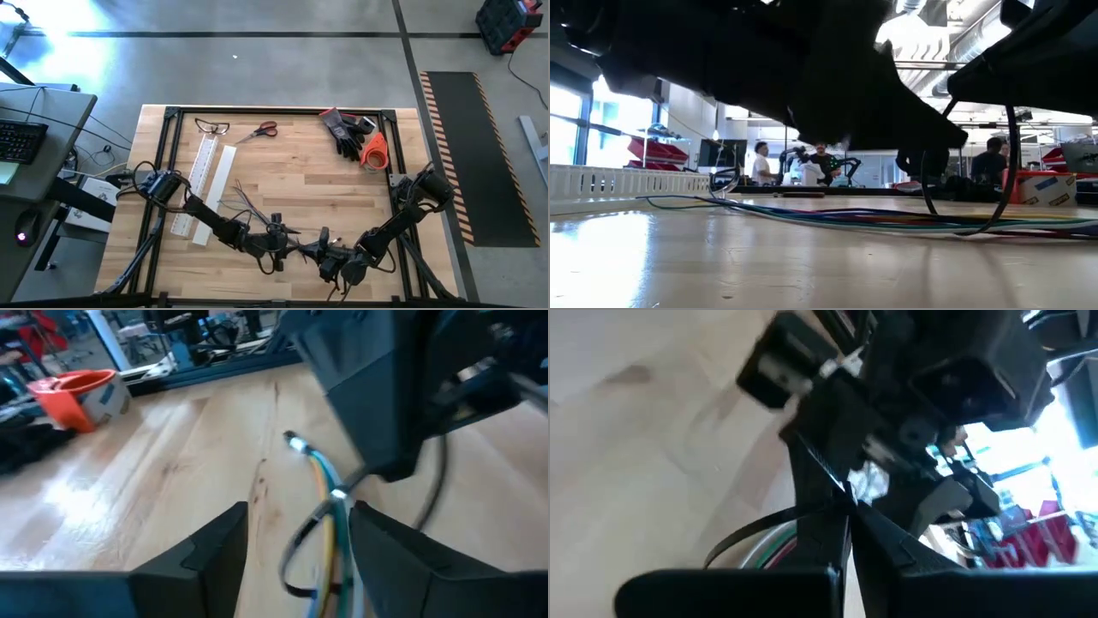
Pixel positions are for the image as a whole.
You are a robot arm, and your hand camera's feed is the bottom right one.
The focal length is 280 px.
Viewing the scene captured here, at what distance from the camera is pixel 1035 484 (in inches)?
126.21

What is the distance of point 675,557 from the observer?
0.440ft

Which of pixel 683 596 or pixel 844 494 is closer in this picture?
pixel 683 596

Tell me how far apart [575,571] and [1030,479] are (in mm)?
4005

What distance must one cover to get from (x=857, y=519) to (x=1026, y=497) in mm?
3951

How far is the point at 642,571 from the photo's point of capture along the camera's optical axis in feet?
0.395

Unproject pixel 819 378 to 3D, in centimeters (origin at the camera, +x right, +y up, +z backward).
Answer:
(-0.3, 4.3, -13.8)

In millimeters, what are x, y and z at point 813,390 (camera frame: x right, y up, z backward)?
(-6, 37, -139)

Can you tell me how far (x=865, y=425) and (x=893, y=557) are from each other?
8.5 cm

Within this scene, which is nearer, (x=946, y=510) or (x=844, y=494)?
(x=844, y=494)

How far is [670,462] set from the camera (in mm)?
153

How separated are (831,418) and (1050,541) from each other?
3.945 meters

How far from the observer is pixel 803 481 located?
13.1 centimetres

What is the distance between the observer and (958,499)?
0.520 feet

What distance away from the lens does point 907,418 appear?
0.153 m

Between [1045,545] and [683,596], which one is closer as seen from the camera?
[683,596]

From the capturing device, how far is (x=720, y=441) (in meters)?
0.189
